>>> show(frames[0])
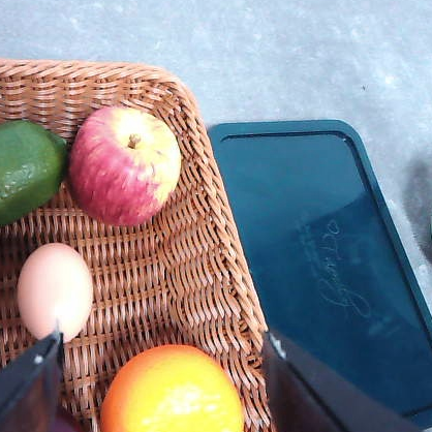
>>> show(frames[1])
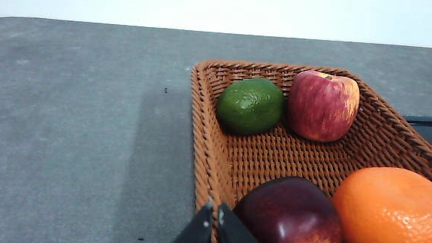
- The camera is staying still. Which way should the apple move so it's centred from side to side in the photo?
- left
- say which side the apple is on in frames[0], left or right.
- left
